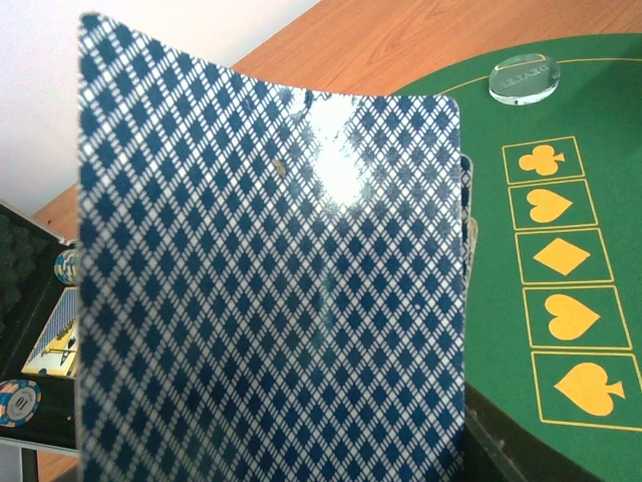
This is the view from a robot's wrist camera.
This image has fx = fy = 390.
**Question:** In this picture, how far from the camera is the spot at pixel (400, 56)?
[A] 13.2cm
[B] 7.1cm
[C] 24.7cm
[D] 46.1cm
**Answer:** D

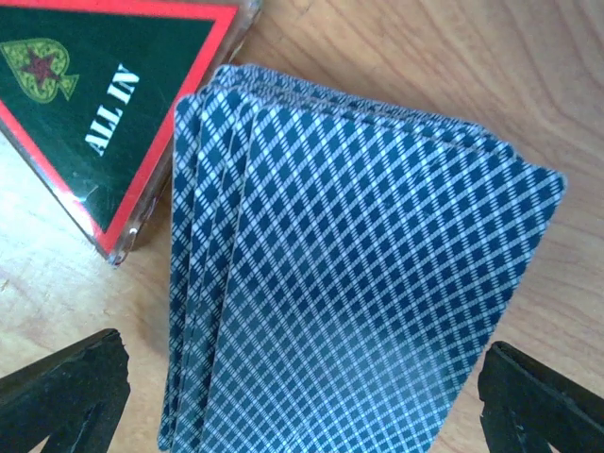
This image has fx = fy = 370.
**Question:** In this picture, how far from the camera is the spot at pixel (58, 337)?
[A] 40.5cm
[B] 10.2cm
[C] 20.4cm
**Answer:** B

